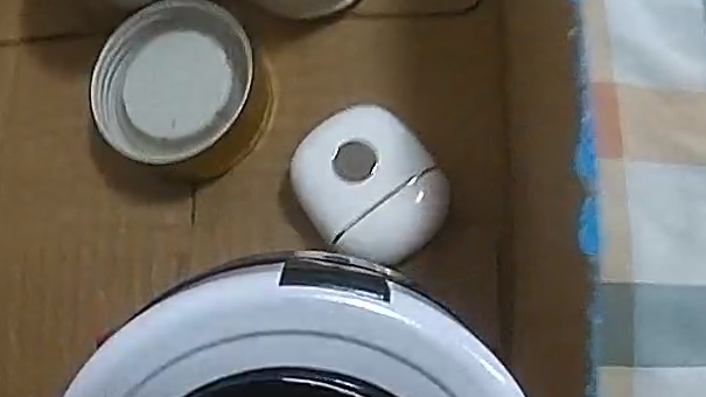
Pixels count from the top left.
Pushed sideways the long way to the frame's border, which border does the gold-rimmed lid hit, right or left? Right.
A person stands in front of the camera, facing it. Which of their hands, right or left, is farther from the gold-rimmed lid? Left.
